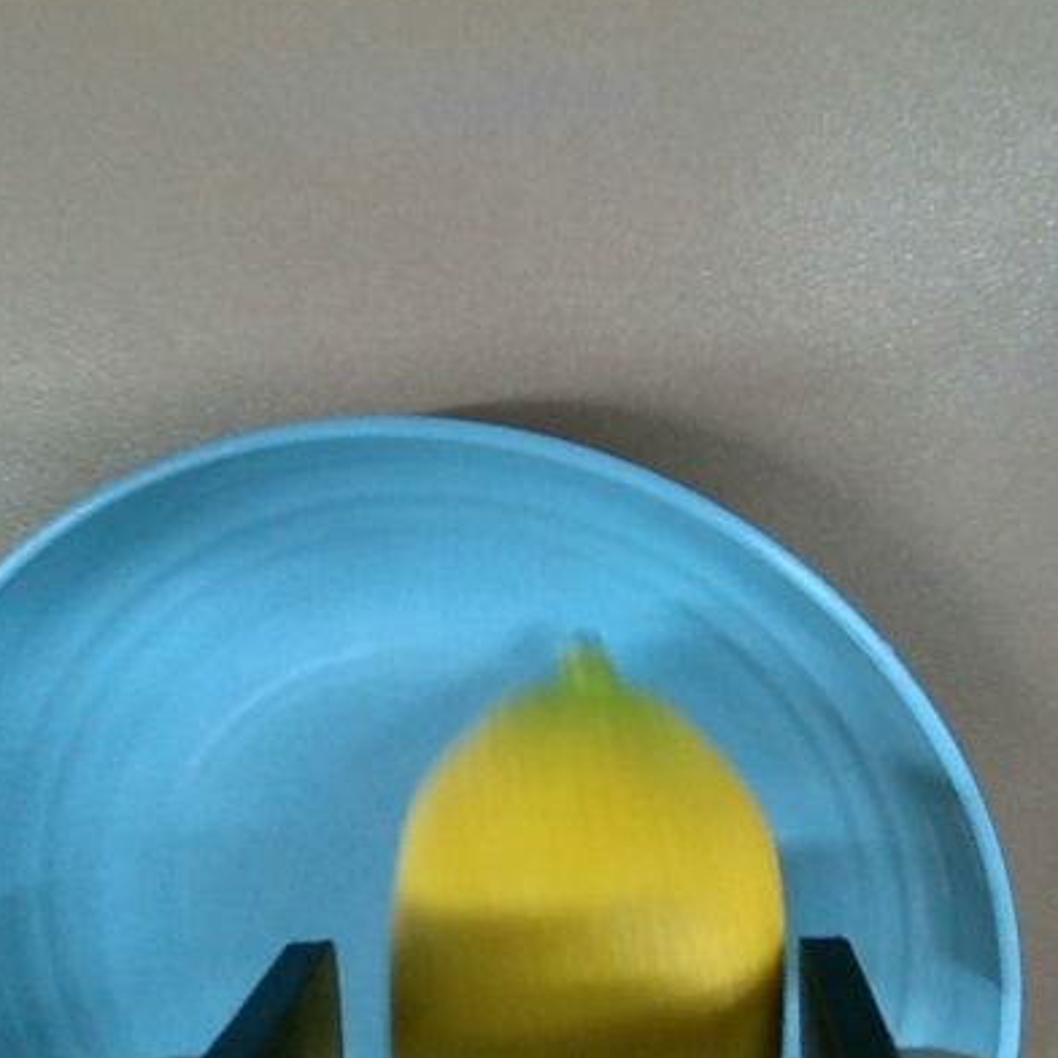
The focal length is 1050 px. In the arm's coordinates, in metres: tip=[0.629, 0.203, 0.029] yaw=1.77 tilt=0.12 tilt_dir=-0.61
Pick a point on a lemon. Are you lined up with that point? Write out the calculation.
Lemon: pixel (584, 956)
Going straight down, the gripper lands at: (568, 972)
Error right in the image ≈ 0.005 m
Error up in the image ≈ 0.016 m
Image right, in the arm's axes = (cos(yaw), sin(yaw)) = (cos(1.77), sin(1.77)) = (-0.198, 0.980)
Image up, in the arm's axes = (-sin(yaw), cos(yaw)) = (-0.980, -0.198)
Move = error right * image right + error up * image up = 0.005 * (-0.198, 0.980) + 0.016 * (-0.980, -0.198) = (-0.017, 0.002) m
New position = tip + move = (0.629, 0.203) + (-0.017, 0.002) = (0.612, 0.205) m
Length of the move = sqrt((-0.017)^2 + 0.002^2) = 0.017 m
Lined up (within 0.02 m)? 0.017 < 0.02, so yes
